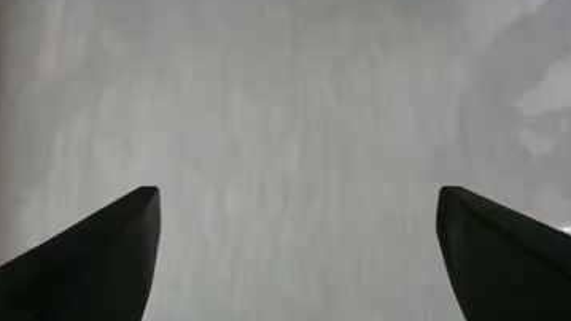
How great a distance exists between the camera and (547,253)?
0.078 m

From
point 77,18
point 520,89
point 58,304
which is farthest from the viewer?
point 520,89

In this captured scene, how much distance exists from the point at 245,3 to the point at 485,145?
0.170 meters

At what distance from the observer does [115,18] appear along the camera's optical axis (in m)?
0.292

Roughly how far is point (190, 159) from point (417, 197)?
0.128m

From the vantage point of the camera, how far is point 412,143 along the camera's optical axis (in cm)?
30.9

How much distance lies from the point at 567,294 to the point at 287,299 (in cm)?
19.9

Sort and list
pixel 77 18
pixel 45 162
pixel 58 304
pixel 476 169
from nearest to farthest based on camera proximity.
pixel 58 304 < pixel 45 162 < pixel 77 18 < pixel 476 169

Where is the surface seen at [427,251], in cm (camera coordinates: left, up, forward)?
(-7.5, -4.9, 28.8)

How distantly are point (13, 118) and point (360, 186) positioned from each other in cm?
19.0

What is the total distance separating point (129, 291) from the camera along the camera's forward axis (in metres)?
0.087

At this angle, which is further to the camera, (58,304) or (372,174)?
(372,174)

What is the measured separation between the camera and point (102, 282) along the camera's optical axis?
0.247ft

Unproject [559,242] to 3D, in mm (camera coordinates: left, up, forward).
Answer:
(-41, -12, 82)

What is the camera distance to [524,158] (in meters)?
0.323

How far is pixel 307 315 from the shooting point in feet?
0.858

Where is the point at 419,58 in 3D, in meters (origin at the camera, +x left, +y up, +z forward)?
(-0.085, 0.066, 0.331)

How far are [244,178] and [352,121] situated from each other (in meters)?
0.074

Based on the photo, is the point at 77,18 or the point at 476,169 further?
the point at 476,169

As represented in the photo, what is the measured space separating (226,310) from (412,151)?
0.139m

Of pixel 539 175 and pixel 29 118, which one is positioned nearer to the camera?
pixel 29 118

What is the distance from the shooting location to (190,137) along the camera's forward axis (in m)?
0.278

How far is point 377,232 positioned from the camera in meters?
0.285
